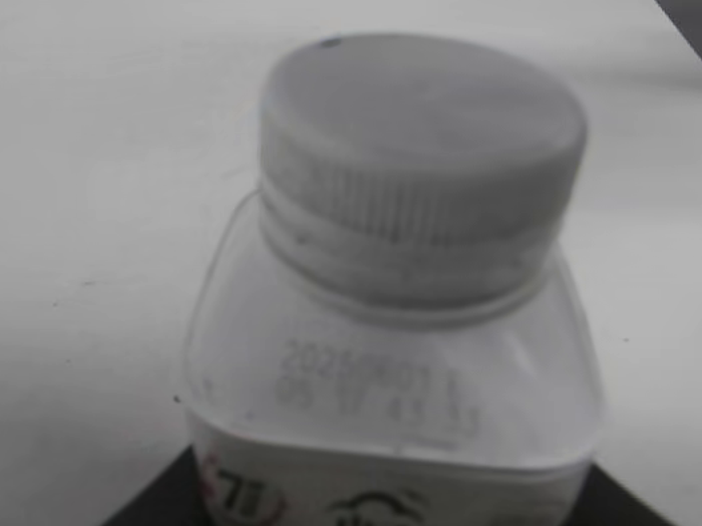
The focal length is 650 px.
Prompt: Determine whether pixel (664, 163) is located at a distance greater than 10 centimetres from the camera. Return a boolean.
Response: True

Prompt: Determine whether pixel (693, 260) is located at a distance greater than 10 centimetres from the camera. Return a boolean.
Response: True

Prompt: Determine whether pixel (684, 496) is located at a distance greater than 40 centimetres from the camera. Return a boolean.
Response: False

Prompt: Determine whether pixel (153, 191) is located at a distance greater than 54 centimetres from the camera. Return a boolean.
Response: False

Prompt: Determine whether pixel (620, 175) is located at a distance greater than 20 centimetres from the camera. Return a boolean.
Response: True

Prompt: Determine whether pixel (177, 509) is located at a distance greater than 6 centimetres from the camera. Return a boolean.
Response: True

